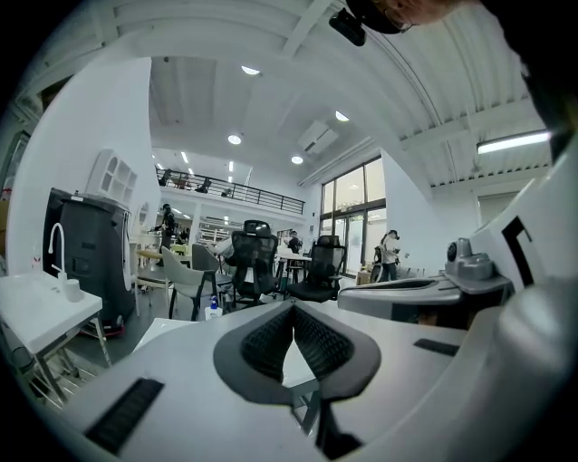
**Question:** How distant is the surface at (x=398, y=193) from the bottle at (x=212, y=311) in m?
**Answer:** 4.42 m

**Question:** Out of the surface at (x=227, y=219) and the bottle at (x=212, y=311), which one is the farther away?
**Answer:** the surface at (x=227, y=219)

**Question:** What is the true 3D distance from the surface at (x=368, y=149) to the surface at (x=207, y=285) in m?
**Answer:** 5.64 m

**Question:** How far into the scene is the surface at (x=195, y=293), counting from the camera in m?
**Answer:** 0.93 m

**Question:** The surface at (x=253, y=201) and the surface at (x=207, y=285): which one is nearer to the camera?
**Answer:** the surface at (x=207, y=285)

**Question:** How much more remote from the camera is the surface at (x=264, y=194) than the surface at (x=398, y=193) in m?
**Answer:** 3.47 m

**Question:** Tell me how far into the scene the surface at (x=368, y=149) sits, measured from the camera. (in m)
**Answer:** 3.98 m

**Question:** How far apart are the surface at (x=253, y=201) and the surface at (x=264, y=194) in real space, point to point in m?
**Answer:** 0.69 m

